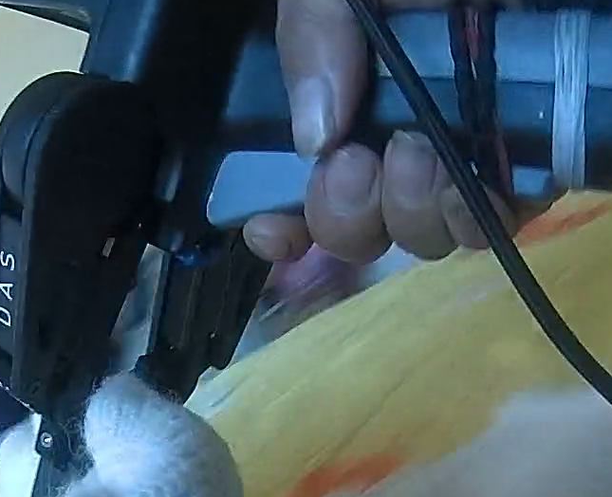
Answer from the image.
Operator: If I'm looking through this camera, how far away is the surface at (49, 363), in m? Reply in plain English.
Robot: Maybe 0.170 m.
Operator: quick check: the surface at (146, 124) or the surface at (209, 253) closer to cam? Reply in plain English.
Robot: Should be the surface at (146, 124).
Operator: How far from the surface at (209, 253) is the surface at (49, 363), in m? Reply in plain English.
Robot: About 0.056 m, straight-line.
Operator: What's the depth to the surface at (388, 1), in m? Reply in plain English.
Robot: The camera is 0.176 m from the surface at (388, 1).
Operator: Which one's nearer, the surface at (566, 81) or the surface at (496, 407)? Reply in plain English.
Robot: The surface at (566, 81) is in front.
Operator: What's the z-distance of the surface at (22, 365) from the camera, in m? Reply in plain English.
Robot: Maybe 0.162 m.
